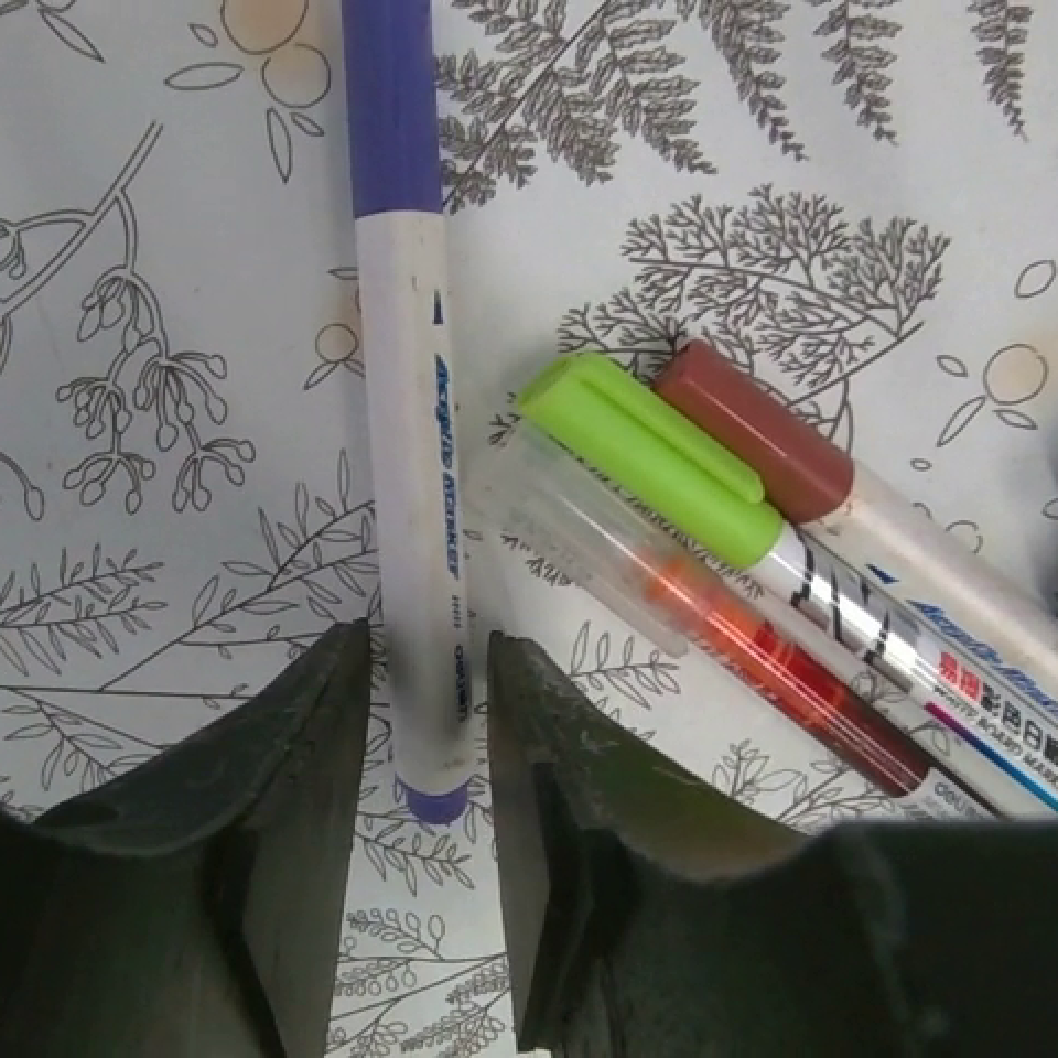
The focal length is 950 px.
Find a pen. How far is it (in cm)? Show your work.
Location: (413, 225)
Endpoints: (368, 413), (452, 408)
Size in the image = sqrt((452 - 368)^2 + (413 - 408)^2) = 84 px
Actual size ≈ 1.2 cm
Depth = focal length * actual size / size in the image = 950 * 1.2 / 84 = 13.6 cm
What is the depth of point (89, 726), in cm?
15.9
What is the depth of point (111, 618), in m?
0.155
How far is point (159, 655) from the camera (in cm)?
15.6
